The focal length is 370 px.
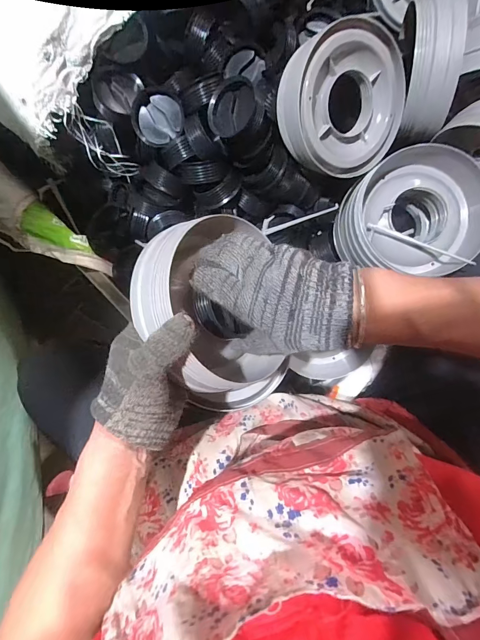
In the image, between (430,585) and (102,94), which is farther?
(102,94)

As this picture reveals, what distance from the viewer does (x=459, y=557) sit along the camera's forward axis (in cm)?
18.1

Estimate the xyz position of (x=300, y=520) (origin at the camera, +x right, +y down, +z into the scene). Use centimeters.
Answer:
(3.7, 12.4, 22.8)

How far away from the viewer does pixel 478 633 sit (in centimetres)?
14.8

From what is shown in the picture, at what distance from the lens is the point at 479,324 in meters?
0.26

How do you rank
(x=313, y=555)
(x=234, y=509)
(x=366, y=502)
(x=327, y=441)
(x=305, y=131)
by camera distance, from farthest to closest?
(x=305, y=131), (x=327, y=441), (x=234, y=509), (x=366, y=502), (x=313, y=555)

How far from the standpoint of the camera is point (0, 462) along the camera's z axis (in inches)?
20.99

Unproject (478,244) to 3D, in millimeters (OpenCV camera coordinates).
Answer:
(279, -89, 430)

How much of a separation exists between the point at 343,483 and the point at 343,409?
199 mm

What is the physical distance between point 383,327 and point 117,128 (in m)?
0.47

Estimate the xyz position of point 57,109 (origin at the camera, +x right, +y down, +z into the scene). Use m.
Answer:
(-0.239, -0.275, 0.482)

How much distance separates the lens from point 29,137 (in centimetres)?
49.5

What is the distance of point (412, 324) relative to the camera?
0.863ft

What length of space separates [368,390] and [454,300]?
30.3 cm

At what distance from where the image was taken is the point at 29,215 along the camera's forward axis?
0.57 m

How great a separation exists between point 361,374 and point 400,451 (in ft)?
0.99

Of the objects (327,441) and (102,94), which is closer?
(327,441)

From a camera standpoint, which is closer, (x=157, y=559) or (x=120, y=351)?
(x=157, y=559)

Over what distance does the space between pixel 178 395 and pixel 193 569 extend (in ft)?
0.45

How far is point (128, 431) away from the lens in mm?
271

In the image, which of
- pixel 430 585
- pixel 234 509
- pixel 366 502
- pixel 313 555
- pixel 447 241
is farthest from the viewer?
pixel 447 241

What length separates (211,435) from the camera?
413 millimetres

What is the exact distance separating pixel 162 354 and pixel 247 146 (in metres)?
0.35
